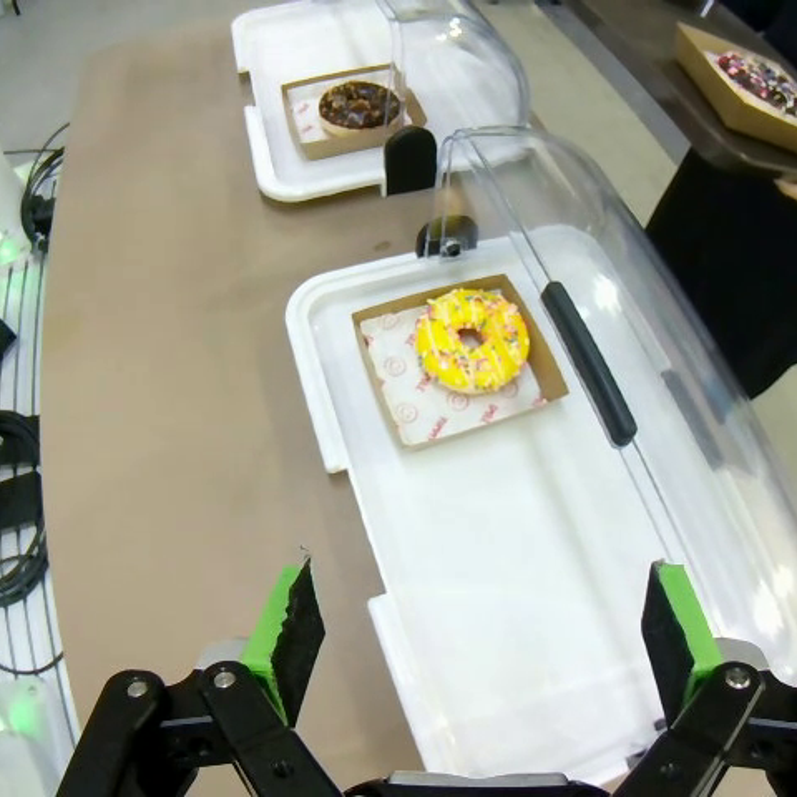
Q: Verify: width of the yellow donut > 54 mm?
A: yes
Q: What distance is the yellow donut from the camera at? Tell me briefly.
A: The estimated depth of the yellow donut from the camera is 480 mm.
